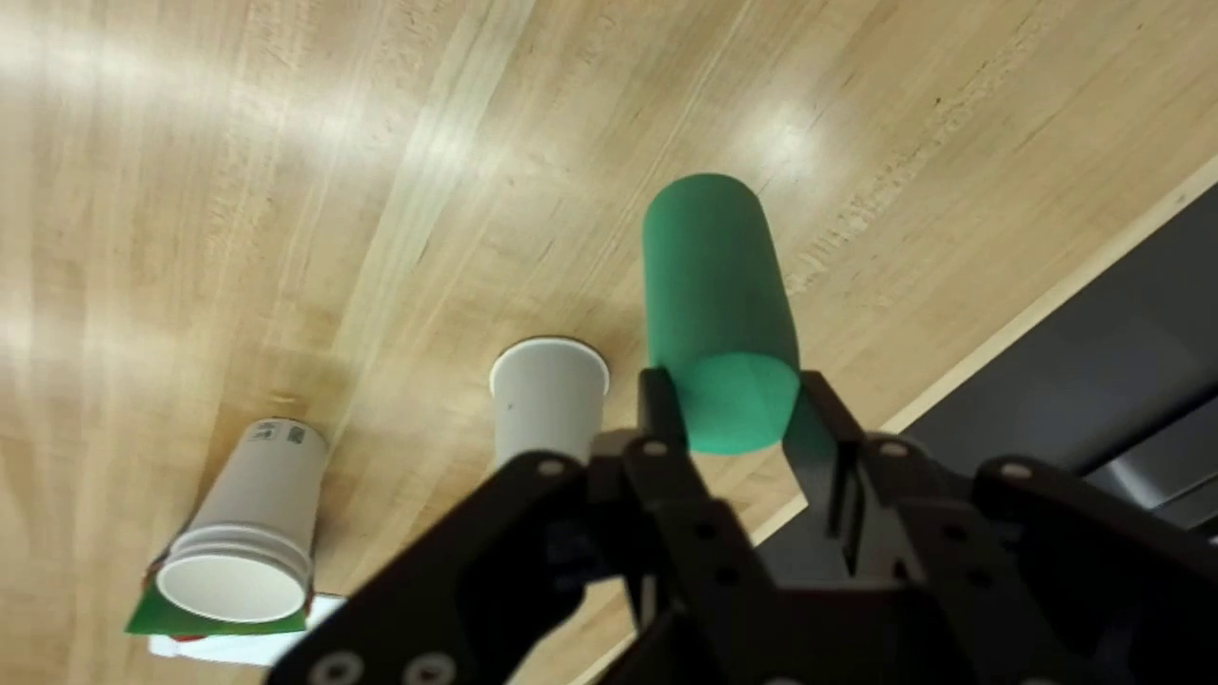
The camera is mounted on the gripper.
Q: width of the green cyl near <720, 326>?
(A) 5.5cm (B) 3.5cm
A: B
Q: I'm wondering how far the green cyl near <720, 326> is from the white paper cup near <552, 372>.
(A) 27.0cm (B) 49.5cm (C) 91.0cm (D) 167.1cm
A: A
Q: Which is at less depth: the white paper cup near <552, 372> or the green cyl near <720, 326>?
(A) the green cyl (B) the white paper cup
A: A
